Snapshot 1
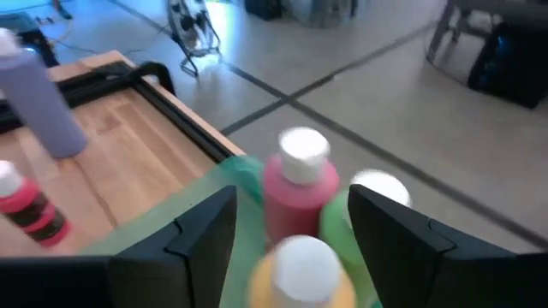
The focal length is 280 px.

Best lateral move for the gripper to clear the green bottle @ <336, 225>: left.
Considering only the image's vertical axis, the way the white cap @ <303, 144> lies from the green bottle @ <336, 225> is up.
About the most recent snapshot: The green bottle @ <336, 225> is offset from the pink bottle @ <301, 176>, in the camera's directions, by 1.8 cm to the right, 2.6 cm down and 0.8 cm back.
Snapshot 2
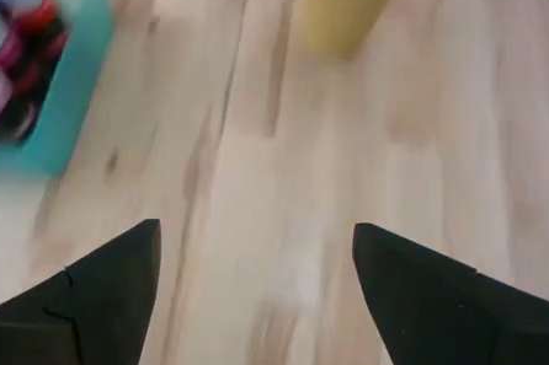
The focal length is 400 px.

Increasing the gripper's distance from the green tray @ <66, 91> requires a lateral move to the right.
